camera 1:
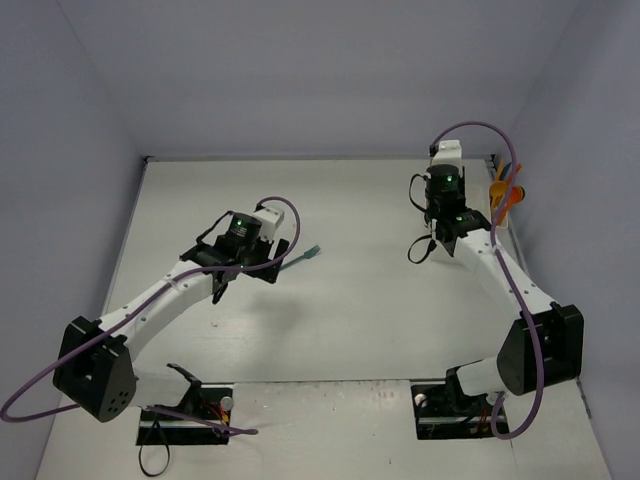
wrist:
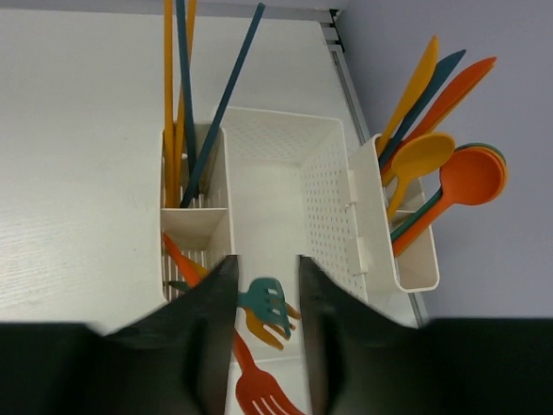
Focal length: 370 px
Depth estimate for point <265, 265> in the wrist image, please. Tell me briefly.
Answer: Depth: 0.375 metres.
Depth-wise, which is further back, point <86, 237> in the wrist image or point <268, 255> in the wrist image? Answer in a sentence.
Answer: Point <268, 255> in the wrist image is farther.
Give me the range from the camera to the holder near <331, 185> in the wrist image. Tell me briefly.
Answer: About 0.353 metres from the camera.
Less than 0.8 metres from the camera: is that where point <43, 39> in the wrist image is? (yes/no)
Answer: yes
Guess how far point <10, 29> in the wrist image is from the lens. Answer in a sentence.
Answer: Point <10, 29> in the wrist image sits about 0.359 metres away.
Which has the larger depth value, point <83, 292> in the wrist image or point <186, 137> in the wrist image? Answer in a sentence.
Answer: It would be point <83, 292> in the wrist image.
